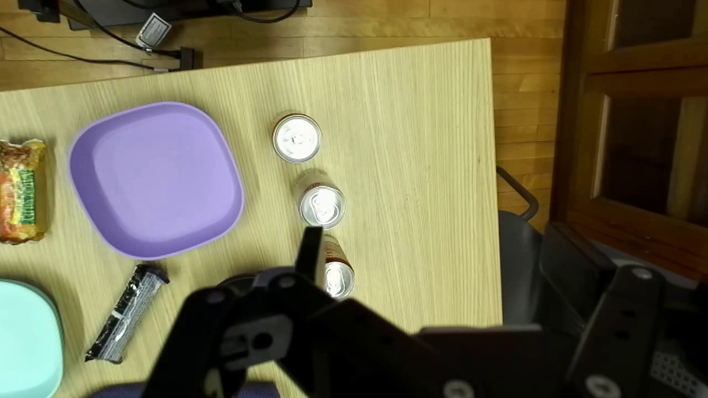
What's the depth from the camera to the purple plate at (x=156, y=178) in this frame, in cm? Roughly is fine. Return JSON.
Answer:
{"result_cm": 52}
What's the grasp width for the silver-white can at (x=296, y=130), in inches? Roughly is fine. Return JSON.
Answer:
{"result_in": 2}
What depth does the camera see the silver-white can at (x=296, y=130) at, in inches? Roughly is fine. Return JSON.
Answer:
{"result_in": 18}
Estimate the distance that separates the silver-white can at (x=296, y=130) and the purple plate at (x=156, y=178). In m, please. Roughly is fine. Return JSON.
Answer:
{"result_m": 0.21}
